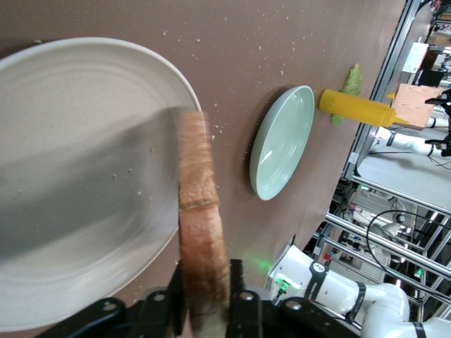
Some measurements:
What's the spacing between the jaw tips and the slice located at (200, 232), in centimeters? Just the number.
5.2
